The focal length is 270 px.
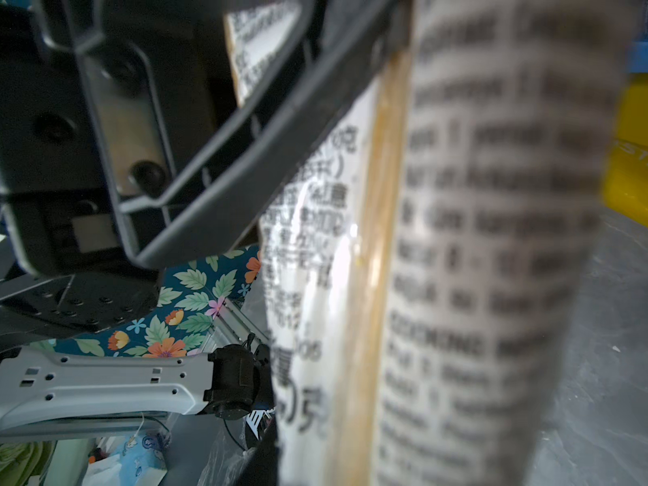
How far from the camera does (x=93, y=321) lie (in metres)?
0.193

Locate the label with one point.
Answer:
(483,252)

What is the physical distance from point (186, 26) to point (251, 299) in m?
0.671

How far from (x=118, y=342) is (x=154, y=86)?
75.0 centimetres

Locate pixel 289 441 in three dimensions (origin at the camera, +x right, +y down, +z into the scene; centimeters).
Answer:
(-0.7, 3.9, 6.0)

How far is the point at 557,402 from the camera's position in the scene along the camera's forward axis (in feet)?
0.849

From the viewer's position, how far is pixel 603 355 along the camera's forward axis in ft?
0.805

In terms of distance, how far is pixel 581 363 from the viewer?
0.835ft

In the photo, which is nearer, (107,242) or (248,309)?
(107,242)

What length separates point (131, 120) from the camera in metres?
0.070

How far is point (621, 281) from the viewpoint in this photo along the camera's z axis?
25.2 cm

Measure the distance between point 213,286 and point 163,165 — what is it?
73.1cm

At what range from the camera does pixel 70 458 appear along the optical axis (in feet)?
2.355

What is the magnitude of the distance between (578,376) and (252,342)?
0.559 meters

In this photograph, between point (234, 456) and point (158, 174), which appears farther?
point (234, 456)

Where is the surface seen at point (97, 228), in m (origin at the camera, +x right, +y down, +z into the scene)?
(-0.059, -0.004, 0.082)

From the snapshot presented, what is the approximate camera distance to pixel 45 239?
76 mm

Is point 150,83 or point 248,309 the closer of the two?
point 150,83
